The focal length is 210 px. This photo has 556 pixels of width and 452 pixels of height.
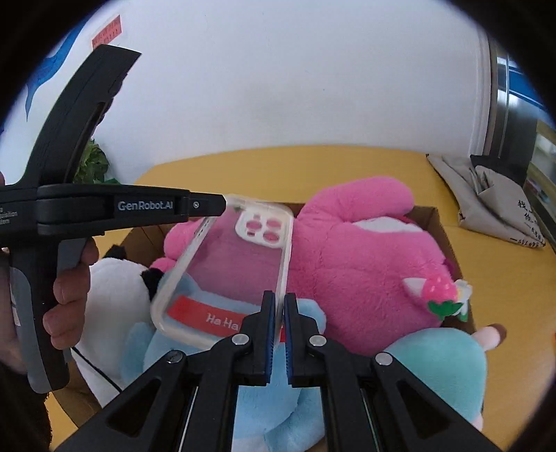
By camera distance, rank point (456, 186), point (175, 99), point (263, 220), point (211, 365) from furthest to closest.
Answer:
point (175, 99)
point (456, 186)
point (263, 220)
point (211, 365)

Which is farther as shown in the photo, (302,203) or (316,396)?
(302,203)

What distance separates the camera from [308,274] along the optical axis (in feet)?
0.562

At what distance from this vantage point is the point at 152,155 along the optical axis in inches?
30.82

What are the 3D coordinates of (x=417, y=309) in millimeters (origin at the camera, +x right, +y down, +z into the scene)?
(99, 49, 124)

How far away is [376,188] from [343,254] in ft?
0.313

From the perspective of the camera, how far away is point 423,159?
533mm

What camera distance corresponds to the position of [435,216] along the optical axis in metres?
0.221

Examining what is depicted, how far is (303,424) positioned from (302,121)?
72.2 cm

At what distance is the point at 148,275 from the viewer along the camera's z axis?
0.178 metres

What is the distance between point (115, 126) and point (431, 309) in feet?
3.926

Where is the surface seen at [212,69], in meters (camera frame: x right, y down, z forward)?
(-0.220, -0.563, 0.508)

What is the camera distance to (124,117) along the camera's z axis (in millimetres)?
645

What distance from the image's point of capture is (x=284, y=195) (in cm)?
45.2

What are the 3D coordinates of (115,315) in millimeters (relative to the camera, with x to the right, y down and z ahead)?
(-140, 64, 135)

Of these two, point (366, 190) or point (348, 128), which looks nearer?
point (366, 190)

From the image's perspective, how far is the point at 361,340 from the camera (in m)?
0.144

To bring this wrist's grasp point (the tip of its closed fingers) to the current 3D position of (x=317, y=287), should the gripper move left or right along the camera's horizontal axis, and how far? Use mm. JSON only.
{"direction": "right", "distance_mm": 29}

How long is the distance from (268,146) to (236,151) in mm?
124

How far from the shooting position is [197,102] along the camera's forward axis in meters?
0.602

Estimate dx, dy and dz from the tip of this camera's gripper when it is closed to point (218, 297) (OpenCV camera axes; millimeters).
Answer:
(-41, 0, 2)

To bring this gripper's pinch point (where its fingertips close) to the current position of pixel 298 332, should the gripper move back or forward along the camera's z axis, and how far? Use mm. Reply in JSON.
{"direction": "back", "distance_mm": 45}

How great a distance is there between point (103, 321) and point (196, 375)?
140 mm

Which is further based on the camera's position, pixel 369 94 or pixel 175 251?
pixel 369 94

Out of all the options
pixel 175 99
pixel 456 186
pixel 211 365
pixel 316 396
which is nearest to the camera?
pixel 211 365

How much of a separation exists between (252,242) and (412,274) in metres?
0.125

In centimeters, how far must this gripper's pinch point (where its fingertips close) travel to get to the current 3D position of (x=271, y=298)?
2.1
